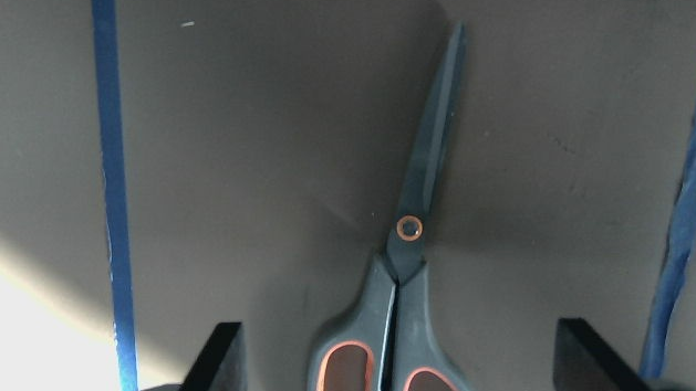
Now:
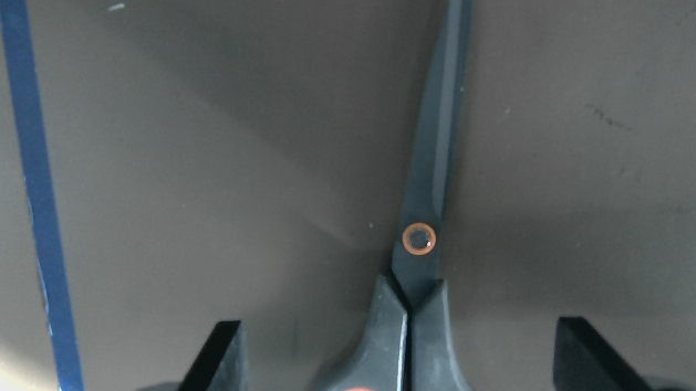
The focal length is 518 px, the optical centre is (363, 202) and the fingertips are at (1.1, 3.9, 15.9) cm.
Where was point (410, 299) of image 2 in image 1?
[399, 274]
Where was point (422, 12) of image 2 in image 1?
[426, 51]
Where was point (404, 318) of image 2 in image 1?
[393, 289]
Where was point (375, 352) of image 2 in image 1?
[368, 314]
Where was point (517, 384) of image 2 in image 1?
[477, 348]
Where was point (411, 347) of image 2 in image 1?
[396, 312]
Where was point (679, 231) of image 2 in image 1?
[613, 239]
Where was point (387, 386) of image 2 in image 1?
[375, 341]
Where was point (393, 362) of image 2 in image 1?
[381, 323]
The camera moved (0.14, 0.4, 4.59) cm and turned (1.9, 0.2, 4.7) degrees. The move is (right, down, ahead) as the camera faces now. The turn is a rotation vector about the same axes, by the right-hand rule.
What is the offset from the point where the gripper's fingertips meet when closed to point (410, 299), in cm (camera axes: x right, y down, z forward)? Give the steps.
Match in image 1: (399, 274)
Lens distortion: small
With the camera's turn undone = (399, 274) rotated by (-1.9, -0.2, -4.7) degrees = (404, 288)
Parallax in y = 288 - 299 = -11 px
Pixels from centre = 288 - 202 = 86 px
Depth = (focal length * move down - pixels from centre * move ahead) / parallax = (518 * 0.4 - 86 * 4.59) / (-11) = (207.2 - 394.74) / (-11) = -187.54 / (-11) = 17.0 cm
Right of the camera = (x - centre x) * depth / focal length = (410 - 363) * 17.0 / 518 = 1.5 cm
Down from the camera = (y - centre y) * depth / focal length = (299 - 202) * 17.0 / 518 = 3.2 cm
From the fingertips = (right, down, depth) - fingertips = (1.5, 3.2, 17.0) - (1.1, 3.9, 15.9) = (0.4, -0.7, 1.1) cm
Would closing now pinch that exact spot? maybe
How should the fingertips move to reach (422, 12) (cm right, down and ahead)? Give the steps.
Match in image 1: (426, 51)
Lens distortion: small
With the camera's turn undone = (426, 51) rotated by (-1.9, -0.2, -4.7) degrees = (412, 65)
Parallax in y = 65 - 12 = 53 px
Pixels from centre = 65 - 202 = -137 px
Depth = (focal length * move down - pixels from centre * move ahead) / parallax = (518 * 0.4 - (-137) * 4.59) / 53 = (207.2 - (-628.83)) / 53 = 836.03 / 53 = 15.8 cm
Right of the camera = (x - centre x) * depth / focal length = (422 - 363) * 15.8 / 518 = 1.8 cm
Down from the camera = (y - centre y) * depth / focal length = (12 - 202) * 15.8 / 518 = -5.8 cm
From the fingertips = (right, down, depth) - fingertips = (1.8, -5.8, 15.8) - (1.1, 3.9, 15.9) = (0.7, -9.7, -0.1) cm
Would closing now pinch that exact spot? no
